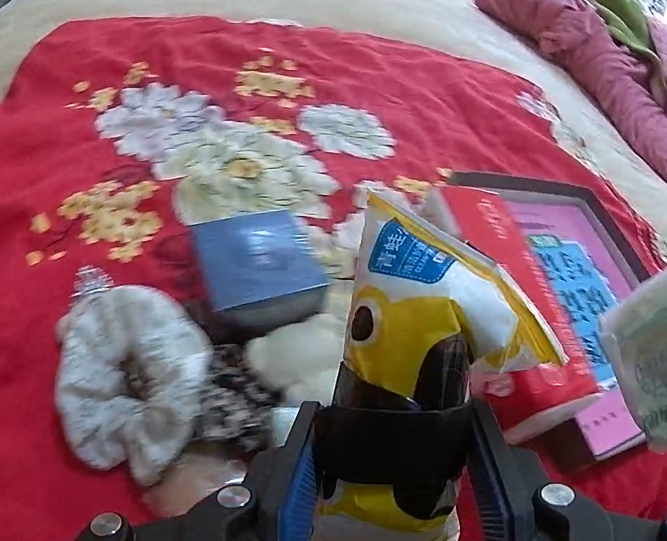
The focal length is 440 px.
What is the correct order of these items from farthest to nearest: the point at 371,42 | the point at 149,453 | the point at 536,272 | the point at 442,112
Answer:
1. the point at 371,42
2. the point at 442,112
3. the point at 536,272
4. the point at 149,453

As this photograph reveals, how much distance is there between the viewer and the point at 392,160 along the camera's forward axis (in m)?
0.465

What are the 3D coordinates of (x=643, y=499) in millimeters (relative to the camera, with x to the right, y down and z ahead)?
(257, 194, 264)

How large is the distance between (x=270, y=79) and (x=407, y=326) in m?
0.499

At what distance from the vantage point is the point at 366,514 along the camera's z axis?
0.094 m

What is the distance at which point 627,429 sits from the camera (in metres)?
0.303

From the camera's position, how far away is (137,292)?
22.9 cm

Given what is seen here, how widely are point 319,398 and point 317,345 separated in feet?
0.112

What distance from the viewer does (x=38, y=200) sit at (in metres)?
0.314

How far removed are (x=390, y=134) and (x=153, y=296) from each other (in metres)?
0.362

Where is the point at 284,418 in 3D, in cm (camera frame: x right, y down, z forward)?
(-2.7, 7.7, 21.9)

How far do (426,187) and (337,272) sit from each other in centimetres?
16.1

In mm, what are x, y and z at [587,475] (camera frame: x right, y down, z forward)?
(193, 159, 270)

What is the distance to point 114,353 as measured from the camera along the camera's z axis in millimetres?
221

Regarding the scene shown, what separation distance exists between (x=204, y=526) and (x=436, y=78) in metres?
0.681

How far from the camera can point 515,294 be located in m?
0.102

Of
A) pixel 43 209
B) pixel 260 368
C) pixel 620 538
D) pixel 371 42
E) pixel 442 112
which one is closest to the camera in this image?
pixel 620 538

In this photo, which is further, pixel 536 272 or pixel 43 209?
pixel 43 209

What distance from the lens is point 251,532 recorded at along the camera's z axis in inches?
2.75

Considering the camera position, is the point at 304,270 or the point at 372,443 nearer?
the point at 372,443

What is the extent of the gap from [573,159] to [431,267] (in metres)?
0.581

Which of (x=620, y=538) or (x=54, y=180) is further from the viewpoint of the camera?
(x=54, y=180)

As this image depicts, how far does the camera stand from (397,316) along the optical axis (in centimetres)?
9.8
